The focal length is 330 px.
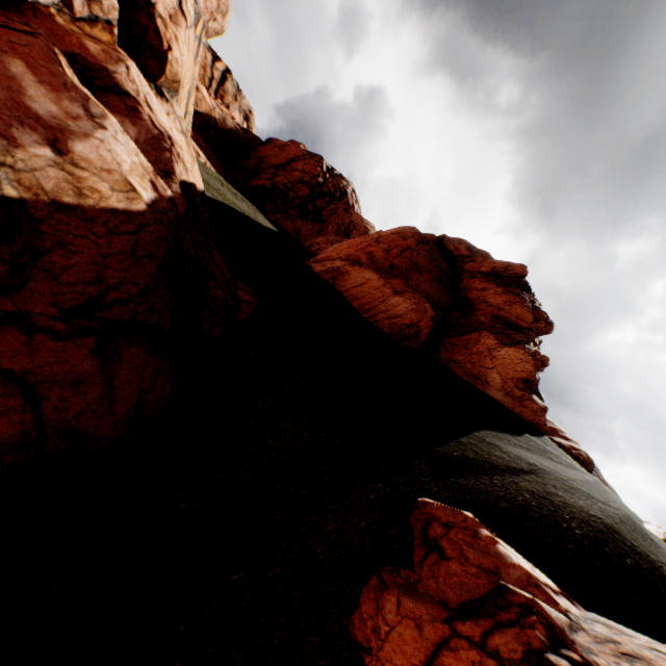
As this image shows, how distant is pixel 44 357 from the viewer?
189 inches

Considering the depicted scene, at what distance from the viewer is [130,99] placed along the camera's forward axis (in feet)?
26.1

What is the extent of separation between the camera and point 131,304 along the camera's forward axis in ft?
20.6

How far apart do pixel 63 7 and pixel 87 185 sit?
6.48 meters

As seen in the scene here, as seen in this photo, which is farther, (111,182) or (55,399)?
(111,182)

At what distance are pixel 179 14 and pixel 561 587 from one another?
64.0 ft

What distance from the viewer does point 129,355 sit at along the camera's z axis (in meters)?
6.07

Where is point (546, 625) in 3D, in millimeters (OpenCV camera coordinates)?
(2470, 3383, 3846)

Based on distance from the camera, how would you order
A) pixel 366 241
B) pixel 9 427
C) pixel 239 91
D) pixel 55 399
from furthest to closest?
pixel 239 91, pixel 366 241, pixel 55 399, pixel 9 427

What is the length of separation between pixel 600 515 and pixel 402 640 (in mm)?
5113

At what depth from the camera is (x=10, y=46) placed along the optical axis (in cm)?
589

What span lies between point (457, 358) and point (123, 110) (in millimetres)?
13915

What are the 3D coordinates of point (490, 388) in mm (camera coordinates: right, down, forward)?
(6299, 2224, 13305)

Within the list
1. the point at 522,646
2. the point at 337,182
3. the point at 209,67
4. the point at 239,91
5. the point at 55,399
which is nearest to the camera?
the point at 522,646

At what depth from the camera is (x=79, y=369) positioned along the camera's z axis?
16.7ft

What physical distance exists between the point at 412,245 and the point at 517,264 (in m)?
5.38

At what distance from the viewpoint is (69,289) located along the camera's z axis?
210 inches

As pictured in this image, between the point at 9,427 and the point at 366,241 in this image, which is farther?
the point at 366,241

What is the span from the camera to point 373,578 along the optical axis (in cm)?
470

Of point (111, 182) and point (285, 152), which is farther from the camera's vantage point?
point (285, 152)

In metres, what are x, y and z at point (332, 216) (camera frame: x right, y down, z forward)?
(-0.05, -11.63, 33.38)

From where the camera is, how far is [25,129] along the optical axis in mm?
4906

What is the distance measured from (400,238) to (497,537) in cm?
1448
